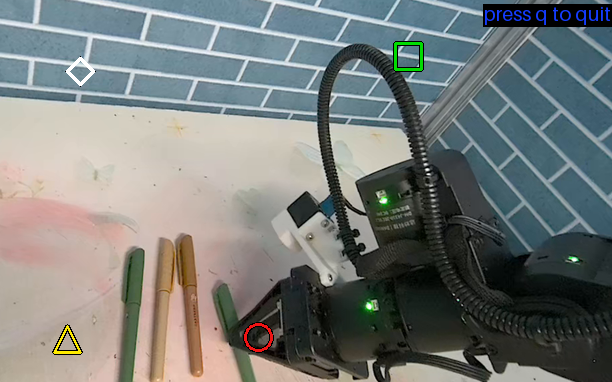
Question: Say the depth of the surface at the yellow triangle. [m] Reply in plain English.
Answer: 0.353 m or so.

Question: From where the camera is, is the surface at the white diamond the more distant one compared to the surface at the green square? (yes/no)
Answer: no

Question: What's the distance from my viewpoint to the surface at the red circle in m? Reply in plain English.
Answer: Roughly 0.394 m from the viewpoint.

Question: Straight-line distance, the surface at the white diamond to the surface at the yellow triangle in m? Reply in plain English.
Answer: About 0.309 m.

